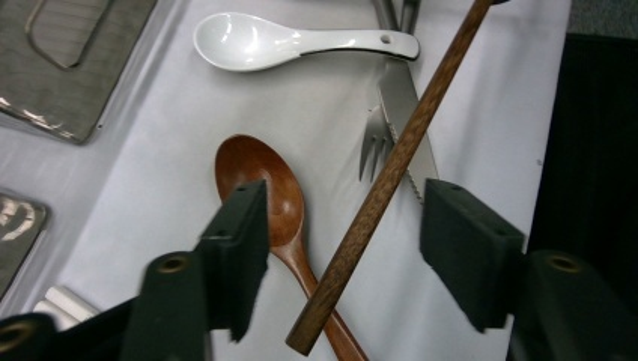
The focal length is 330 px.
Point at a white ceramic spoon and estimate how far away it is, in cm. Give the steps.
Pixel: (256, 41)
Edges: (194, 42), (417, 42)
Apparent size = 417 - 194 = 223 px
Actual size ≈ 13.2 cm
Depth = focal length × actual size / apparent size = 330 × 13.2 / 223 = 19.5 cm
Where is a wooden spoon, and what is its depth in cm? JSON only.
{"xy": [252, 158], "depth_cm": 17.7}
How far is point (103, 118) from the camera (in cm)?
21.0
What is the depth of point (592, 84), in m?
0.234
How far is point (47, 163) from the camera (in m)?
0.207
